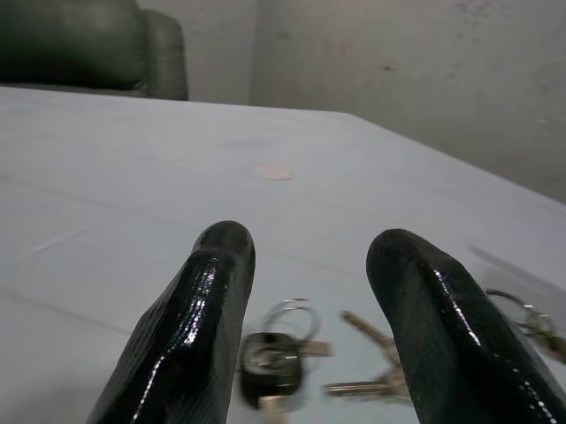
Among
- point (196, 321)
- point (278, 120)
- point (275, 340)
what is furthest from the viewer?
point (278, 120)

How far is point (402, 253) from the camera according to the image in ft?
0.281

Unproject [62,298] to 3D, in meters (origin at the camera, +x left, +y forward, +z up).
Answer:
(0.123, 0.196, -0.048)

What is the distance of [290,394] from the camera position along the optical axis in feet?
0.534

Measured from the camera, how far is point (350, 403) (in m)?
0.165

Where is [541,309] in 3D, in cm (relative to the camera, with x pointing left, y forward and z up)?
(-17.8, 25.1, -6.9)

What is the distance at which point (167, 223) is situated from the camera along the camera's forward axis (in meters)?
0.288

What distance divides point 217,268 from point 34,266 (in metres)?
0.200

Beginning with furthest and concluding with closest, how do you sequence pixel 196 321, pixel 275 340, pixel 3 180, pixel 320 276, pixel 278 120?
pixel 278 120 > pixel 3 180 > pixel 320 276 > pixel 275 340 > pixel 196 321

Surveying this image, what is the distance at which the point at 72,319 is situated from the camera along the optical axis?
184 mm

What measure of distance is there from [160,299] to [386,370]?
15.5 centimetres

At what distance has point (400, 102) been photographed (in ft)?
3.071

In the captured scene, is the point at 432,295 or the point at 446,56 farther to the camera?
the point at 446,56

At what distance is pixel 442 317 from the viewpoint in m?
0.065

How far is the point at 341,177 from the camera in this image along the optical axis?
18.05 inches

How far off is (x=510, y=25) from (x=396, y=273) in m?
0.955

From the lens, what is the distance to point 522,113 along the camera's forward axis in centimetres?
80.7

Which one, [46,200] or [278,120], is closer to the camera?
[46,200]

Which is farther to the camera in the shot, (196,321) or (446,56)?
(446,56)

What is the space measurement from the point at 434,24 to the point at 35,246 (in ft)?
3.069

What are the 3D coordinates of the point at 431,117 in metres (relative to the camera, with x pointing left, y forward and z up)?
(-0.354, 0.879, 0.229)

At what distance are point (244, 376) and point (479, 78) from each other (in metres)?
0.890
